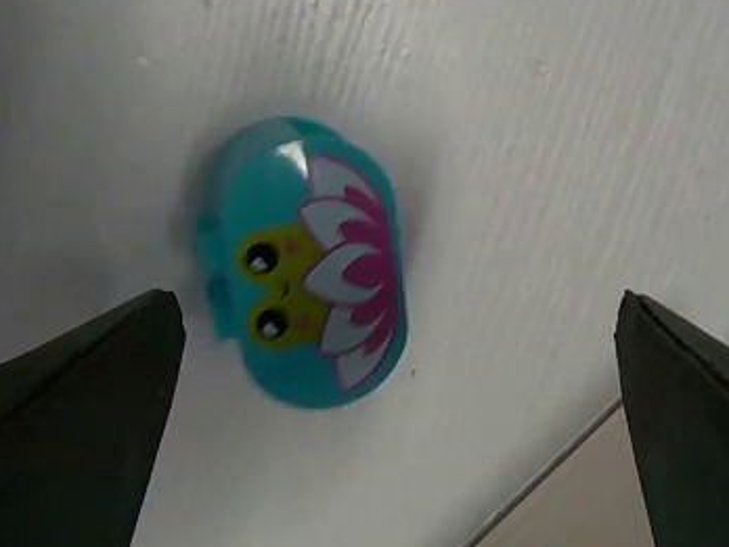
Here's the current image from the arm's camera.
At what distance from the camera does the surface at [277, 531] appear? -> 23.5 cm.
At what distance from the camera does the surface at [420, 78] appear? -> 20.5 cm.
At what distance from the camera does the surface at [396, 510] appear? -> 24.3 cm.
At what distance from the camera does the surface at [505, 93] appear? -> 21.2 cm.
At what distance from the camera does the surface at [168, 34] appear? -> 18.8 cm.
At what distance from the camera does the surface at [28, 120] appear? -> 18.6 cm.
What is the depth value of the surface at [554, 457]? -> 25.2 cm.
